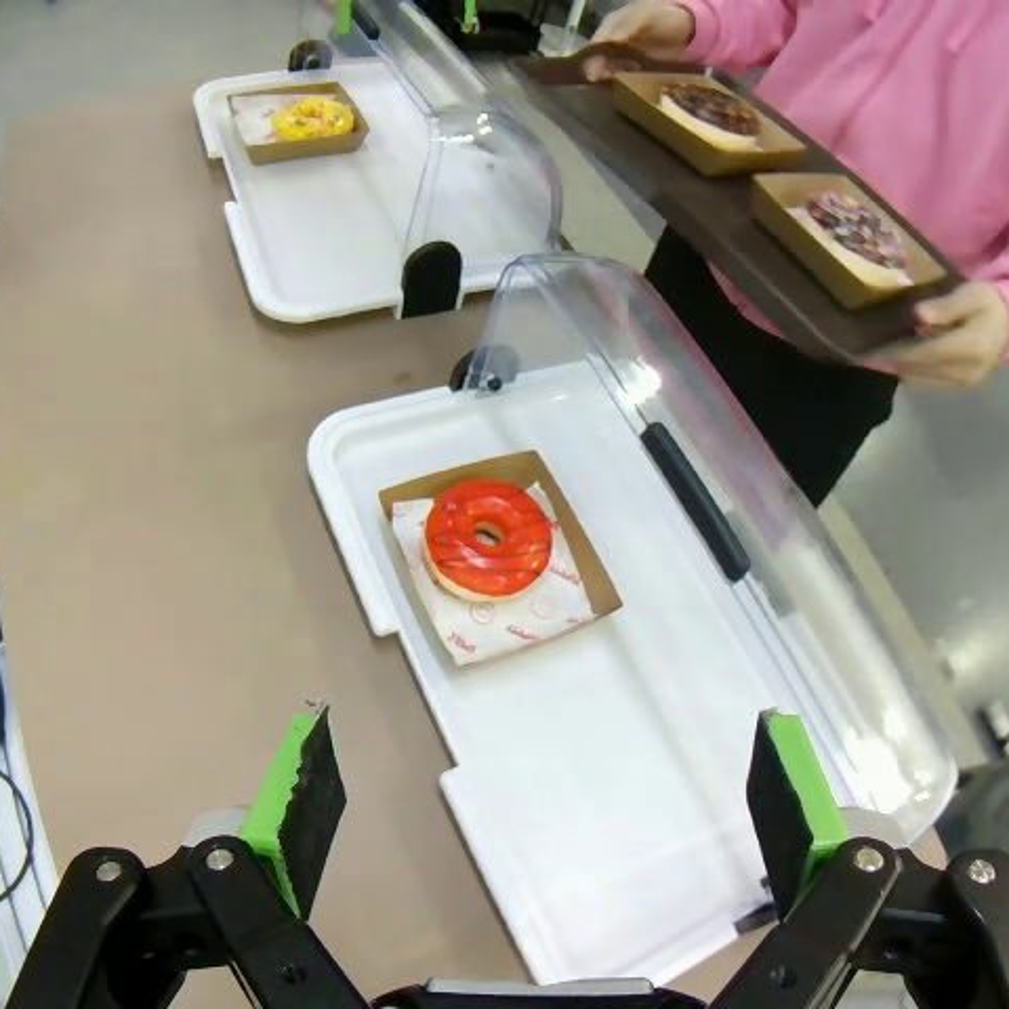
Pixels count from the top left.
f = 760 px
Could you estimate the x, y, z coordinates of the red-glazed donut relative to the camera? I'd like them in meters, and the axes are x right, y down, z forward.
(-0.028, 0.010, 0.531)
